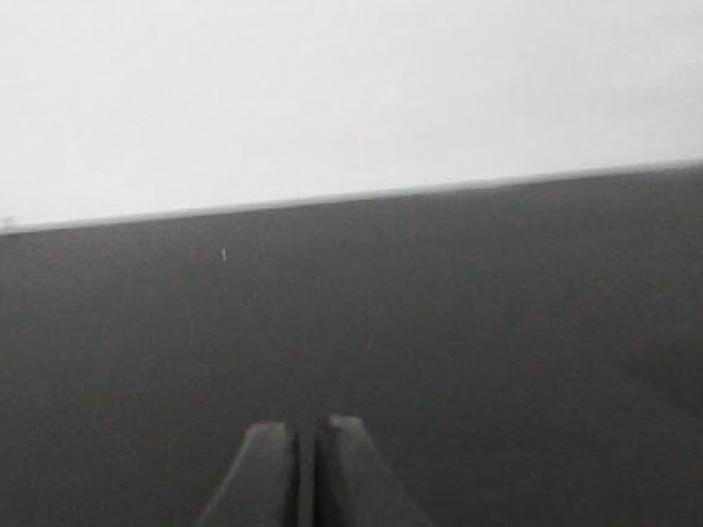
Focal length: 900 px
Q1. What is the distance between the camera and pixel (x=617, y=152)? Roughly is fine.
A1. 88 cm

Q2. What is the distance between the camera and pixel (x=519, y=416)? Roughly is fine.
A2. 49 cm

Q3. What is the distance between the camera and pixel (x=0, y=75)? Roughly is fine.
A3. 81 cm

